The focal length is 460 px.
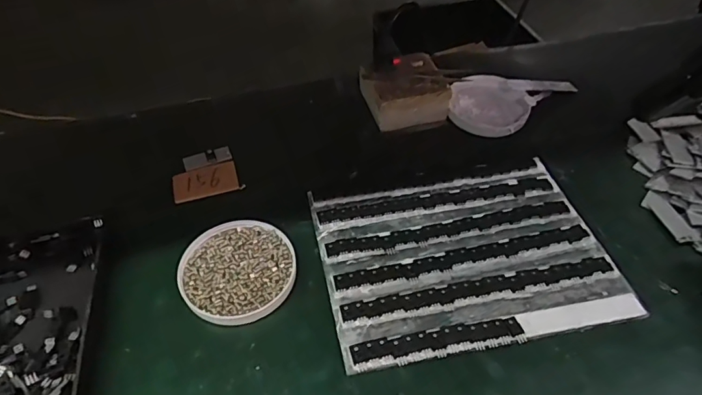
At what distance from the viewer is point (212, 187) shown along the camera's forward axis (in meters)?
0.48

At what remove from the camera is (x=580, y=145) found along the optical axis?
19.96 inches

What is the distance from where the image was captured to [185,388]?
1.130 ft

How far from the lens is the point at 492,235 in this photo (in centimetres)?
42.8

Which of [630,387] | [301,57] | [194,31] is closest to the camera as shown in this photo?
[630,387]

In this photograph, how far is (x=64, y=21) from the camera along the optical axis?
701 mm

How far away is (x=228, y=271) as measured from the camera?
40.5 cm

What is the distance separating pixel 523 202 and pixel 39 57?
69.6 centimetres

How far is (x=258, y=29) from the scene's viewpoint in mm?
2039

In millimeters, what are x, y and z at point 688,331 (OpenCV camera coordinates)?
(268, 106, 369)

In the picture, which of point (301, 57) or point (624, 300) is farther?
point (301, 57)

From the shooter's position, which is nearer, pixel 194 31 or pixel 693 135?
pixel 693 135

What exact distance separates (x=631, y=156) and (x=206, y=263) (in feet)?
1.48

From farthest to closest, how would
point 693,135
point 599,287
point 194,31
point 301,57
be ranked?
point 194,31
point 301,57
point 693,135
point 599,287

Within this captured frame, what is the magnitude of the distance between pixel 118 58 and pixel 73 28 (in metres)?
0.07

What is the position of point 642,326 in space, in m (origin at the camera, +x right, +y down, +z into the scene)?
(0.237, 0.105, 0.377)

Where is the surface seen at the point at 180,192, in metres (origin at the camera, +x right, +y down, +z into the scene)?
(-0.175, -0.005, 0.478)

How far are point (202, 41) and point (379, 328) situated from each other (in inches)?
77.78

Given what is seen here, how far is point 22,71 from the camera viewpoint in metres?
0.66

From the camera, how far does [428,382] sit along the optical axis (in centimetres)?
34.1

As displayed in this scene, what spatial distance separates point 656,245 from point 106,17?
80.1 cm

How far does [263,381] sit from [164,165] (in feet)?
0.89
